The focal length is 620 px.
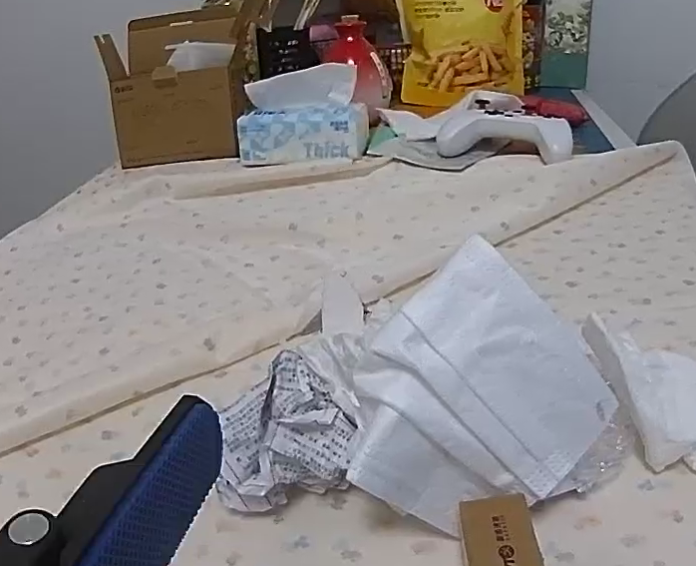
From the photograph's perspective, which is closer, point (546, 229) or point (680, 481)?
point (680, 481)

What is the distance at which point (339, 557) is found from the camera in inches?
9.70

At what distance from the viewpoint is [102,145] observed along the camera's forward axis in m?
1.268

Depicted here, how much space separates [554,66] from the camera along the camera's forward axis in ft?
3.180

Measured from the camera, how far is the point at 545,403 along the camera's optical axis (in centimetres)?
22.8

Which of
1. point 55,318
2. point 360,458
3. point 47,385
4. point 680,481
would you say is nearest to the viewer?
point 360,458

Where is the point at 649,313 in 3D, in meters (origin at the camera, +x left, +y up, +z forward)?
(-0.199, -0.023, 0.373)

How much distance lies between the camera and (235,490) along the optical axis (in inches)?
9.92

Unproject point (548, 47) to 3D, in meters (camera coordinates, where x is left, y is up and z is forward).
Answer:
(-0.336, 0.403, 0.954)

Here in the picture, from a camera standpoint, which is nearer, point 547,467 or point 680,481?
point 547,467

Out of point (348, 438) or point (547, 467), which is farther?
point (348, 438)

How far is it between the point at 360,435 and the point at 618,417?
0.453 feet

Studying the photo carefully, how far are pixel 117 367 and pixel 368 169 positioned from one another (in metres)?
0.377

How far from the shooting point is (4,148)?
1323mm

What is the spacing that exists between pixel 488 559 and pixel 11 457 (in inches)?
10.41

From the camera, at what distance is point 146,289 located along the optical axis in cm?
46.4

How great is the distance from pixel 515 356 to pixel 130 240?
0.420 m

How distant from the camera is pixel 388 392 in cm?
22.7

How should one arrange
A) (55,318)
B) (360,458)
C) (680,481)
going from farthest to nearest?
(55,318)
(680,481)
(360,458)

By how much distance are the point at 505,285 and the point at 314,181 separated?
0.424 meters

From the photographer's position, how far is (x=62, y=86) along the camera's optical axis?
1222 millimetres

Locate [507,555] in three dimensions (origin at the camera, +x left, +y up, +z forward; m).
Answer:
(-0.054, -0.100, 0.203)

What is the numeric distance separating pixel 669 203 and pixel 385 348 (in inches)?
16.85
